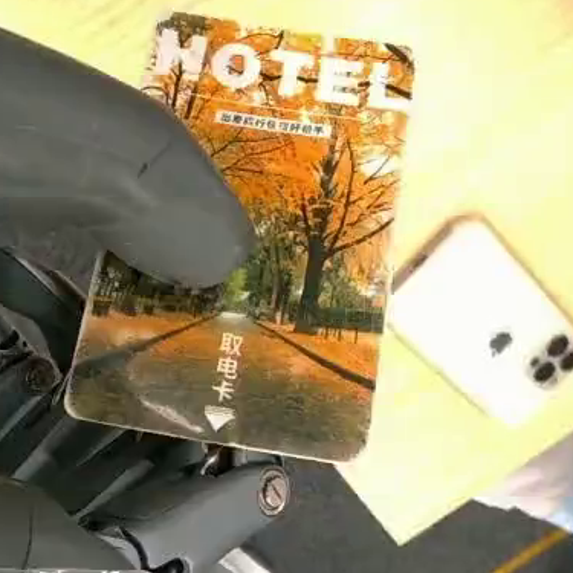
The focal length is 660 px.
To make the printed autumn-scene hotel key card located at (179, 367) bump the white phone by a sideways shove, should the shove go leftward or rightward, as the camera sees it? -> Rightward
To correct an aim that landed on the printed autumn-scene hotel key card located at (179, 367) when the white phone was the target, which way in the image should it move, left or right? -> Right
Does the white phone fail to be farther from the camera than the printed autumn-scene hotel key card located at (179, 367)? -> No
